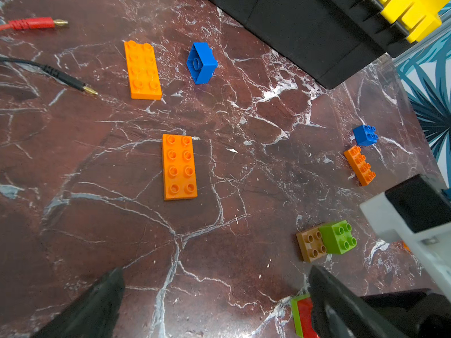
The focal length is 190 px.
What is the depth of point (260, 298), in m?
0.20
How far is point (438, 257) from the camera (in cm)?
12.0
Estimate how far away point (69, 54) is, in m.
0.19
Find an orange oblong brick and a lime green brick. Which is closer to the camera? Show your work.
Orange oblong brick: pixel (356, 157), depth ≈ 33.9 cm
Lime green brick: pixel (339, 241), depth ≈ 23.3 cm
Depths: 23.3 < 33.9
Closer to the camera: lime green brick
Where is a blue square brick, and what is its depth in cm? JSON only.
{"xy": [202, 64], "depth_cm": 23.4}
